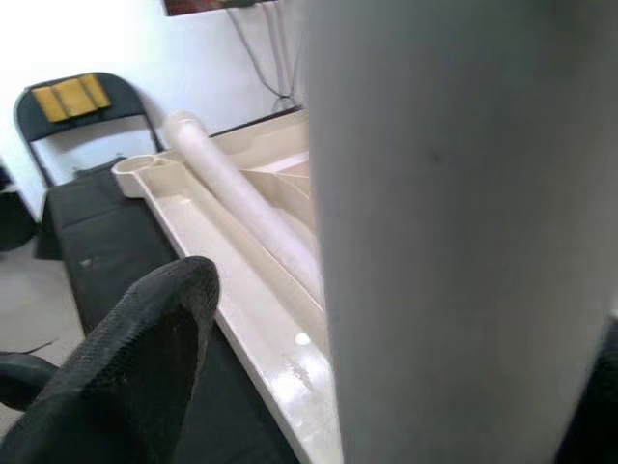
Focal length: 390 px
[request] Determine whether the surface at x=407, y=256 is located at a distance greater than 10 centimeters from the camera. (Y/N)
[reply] N.
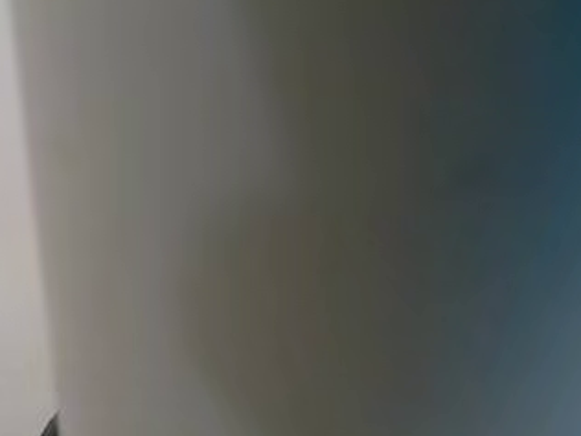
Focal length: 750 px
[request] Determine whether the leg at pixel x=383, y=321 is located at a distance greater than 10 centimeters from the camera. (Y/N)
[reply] N.
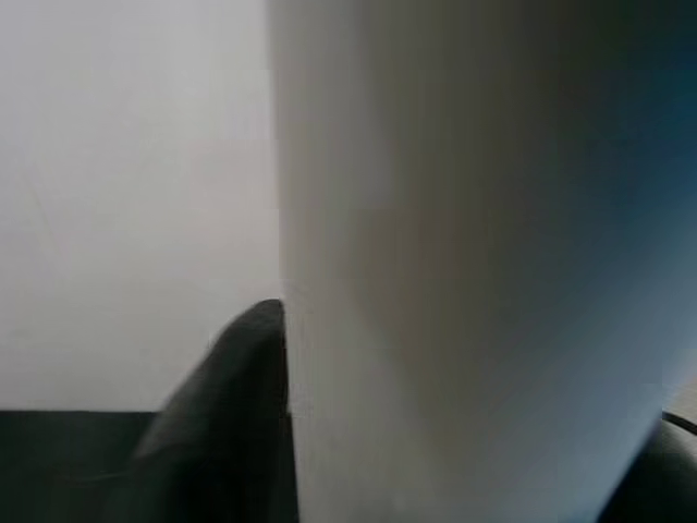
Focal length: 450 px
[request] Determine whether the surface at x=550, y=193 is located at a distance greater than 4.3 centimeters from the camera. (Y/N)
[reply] Y.
